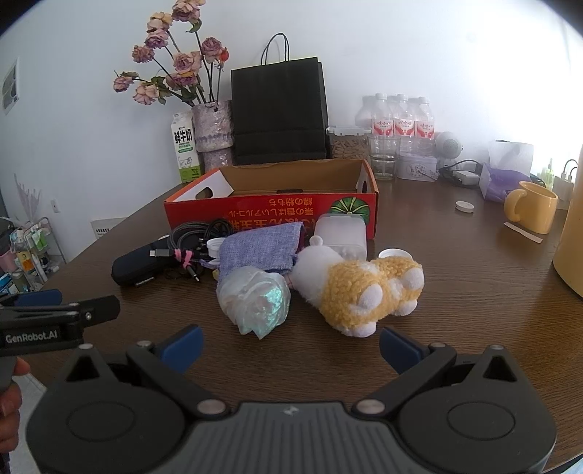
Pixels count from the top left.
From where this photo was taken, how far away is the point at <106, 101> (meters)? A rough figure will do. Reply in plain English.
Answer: The depth of the point at <106, 101> is 0.79 m.
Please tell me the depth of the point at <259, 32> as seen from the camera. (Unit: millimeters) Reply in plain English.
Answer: From the viewpoint of this photo, the point at <259, 32> is 590 mm away.
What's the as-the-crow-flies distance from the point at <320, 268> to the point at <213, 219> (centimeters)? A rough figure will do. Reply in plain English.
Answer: A straight line from the point at <320, 268> to the point at <213, 219> would be 23 cm long.
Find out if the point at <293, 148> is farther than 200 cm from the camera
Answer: No
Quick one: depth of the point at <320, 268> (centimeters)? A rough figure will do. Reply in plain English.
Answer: From the viewpoint of this photo, the point at <320, 268> is 24 cm away.
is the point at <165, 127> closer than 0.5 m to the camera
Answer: No
